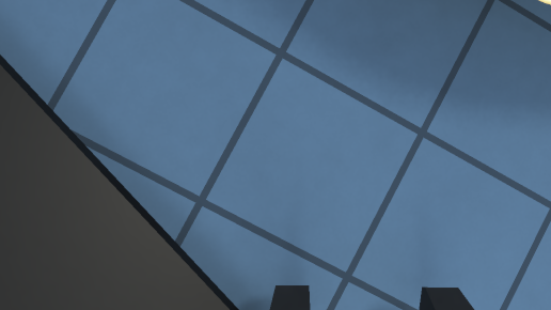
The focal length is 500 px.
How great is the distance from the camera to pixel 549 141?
0.108 m

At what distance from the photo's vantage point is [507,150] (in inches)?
4.21

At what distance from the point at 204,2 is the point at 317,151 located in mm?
38

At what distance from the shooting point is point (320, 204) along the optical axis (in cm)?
10.4

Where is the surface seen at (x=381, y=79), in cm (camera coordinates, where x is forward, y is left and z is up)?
(10.5, -2.2, 1.6)

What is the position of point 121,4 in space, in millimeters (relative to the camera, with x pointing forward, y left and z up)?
(100, 30, 30)

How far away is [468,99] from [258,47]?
0.151 ft

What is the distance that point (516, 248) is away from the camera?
10.8 centimetres

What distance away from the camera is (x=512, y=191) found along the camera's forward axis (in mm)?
107

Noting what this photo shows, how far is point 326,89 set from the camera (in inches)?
4.08

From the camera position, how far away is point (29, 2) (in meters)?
0.099

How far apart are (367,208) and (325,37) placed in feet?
0.120

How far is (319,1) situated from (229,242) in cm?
5.3

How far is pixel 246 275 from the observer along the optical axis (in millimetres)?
103

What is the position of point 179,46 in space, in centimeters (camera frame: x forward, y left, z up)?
(10.1, 1.9, 2.2)

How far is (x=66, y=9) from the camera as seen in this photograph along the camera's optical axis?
9.9cm
